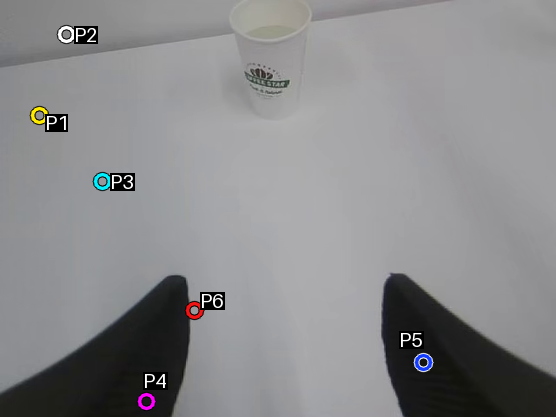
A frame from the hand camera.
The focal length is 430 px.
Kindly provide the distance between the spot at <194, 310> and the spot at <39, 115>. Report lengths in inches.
Around 13.6in.

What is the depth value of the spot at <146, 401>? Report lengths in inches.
Around 3.4in.

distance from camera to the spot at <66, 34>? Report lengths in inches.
Around 23.8in.

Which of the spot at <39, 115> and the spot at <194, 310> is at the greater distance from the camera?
The spot at <39, 115>.

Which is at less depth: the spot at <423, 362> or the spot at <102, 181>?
The spot at <423, 362>.

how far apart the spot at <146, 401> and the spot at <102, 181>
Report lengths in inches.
Around 16.4in.

